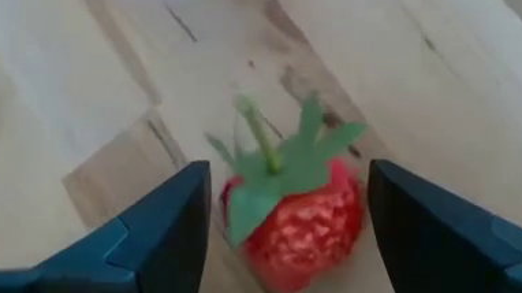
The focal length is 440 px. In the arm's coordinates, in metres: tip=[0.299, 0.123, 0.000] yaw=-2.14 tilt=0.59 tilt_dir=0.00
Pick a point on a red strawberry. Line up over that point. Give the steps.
Red strawberry: pixel (297, 222)
Going straight down, the gripper lands at: (297, 178)
Offset right in the picture ≈ 0.000 m
Offset up in the picture ≈ -0.009 m
Picture right, in the arm's axes = (cos(yaw), sin(yaw)) = (cos(-2.14), sin(-2.14)) = (-0.539, -0.842)
Picture up, in the arm's axes = (-sin(yaw), cos(yaw)) = (0.842, -0.539)
Move = offset right * picture right + offset up * picture up = 0.000 * (-0.539, -0.842) + (-0.009) * (0.842, -0.539) = (-0.008, 0.005) m
New position = tip + move = (0.299, 0.123) + (-0.008, 0.005) = (0.291, 0.128) m
Length of the move = sqrt((-0.008)^2 + 0.005^2) = 0.009 m
Lined up to begin with (within 0.02 m)? 0.009 < 0.02, so yes
